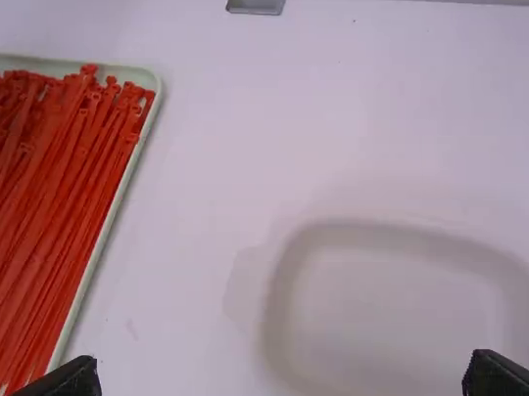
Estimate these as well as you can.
Compared with the jaws, is the small grey bracket near <264, 9> on the left or the right? left
Please report the distance between the lens and the small grey bracket near <264, 9>. approx. 418 mm
